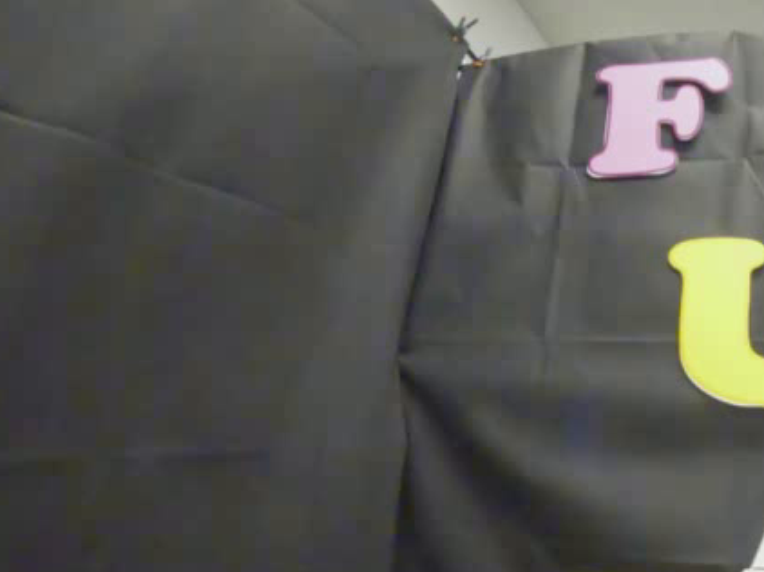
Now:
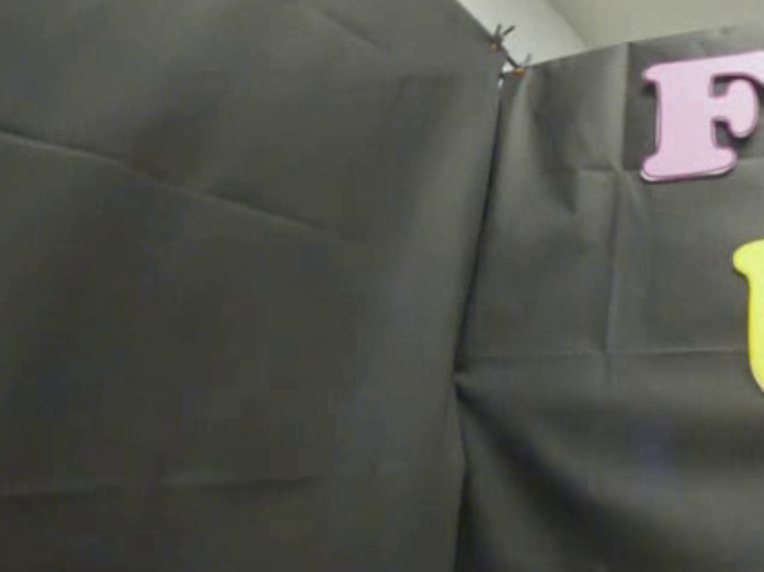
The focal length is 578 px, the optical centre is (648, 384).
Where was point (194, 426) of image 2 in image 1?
[157, 400]
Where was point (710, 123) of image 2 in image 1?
[656, 126]
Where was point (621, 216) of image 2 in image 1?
[565, 210]
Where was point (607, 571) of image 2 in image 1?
[540, 546]
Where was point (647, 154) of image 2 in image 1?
[594, 153]
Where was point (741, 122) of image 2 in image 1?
[686, 125]
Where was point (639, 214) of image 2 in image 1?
[582, 209]
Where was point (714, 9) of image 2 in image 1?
[672, 14]
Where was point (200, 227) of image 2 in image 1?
[170, 207]
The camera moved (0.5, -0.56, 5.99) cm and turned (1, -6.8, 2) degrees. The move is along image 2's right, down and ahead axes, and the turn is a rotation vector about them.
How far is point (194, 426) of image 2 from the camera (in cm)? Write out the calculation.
Match in image 1: (157, 400)
Lens distortion: too large to triangulate
Estimated depth ~ 56.3 cm
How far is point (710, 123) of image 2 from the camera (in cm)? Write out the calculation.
Match in image 1: (656, 126)
Lens distortion: too large to triangulate
Estimated depth ~ 105.0 cm
